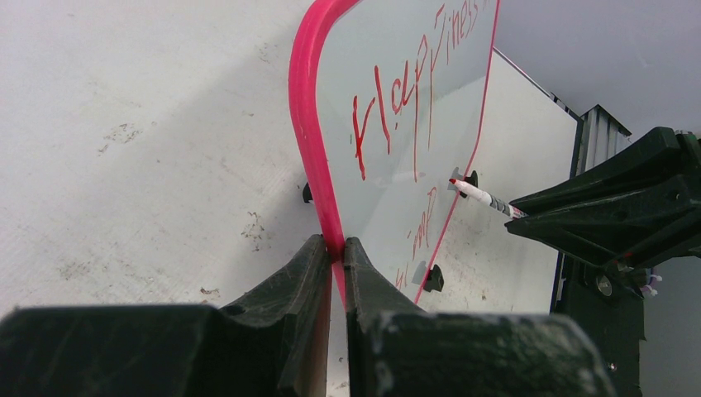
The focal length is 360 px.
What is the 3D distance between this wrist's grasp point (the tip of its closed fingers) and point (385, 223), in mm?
45

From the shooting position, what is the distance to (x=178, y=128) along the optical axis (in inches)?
12.95

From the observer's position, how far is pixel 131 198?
290 millimetres

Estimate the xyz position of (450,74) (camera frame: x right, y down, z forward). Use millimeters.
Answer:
(69, -86, 240)

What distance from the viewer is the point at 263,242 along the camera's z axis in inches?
12.68

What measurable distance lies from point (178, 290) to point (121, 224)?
69 mm

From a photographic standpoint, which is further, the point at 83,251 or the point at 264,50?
the point at 264,50

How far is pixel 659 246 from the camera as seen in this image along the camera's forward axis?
0.256m

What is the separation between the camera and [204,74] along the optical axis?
362mm

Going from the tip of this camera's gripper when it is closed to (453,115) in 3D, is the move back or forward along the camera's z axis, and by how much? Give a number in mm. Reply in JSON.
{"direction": "forward", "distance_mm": 131}

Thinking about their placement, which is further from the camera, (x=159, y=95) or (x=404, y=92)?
(x=159, y=95)

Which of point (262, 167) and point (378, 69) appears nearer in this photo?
point (378, 69)

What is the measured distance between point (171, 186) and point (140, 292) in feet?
0.298

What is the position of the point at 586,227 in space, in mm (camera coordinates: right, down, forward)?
(184, 19, 275)

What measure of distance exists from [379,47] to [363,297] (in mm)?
92

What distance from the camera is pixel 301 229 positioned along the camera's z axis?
1.124 ft

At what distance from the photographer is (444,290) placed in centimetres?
38.8

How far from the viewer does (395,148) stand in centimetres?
17.4

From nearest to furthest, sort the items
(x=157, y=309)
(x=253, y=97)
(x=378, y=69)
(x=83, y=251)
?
1. (x=157, y=309)
2. (x=378, y=69)
3. (x=83, y=251)
4. (x=253, y=97)

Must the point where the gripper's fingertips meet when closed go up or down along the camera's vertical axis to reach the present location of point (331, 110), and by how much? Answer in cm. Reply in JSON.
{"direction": "up", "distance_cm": 4.6}

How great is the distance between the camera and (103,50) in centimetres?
32.8

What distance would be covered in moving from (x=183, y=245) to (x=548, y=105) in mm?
633

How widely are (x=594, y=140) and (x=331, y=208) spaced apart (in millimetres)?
703

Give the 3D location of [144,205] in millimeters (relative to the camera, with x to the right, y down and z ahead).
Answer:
(-168, 2, 293)

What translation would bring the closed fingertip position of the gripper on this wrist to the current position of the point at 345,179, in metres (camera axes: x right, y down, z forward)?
(0.004, -0.025, -0.018)

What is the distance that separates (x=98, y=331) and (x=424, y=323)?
1.21 inches

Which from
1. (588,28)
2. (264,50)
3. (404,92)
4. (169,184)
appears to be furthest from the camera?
(588,28)
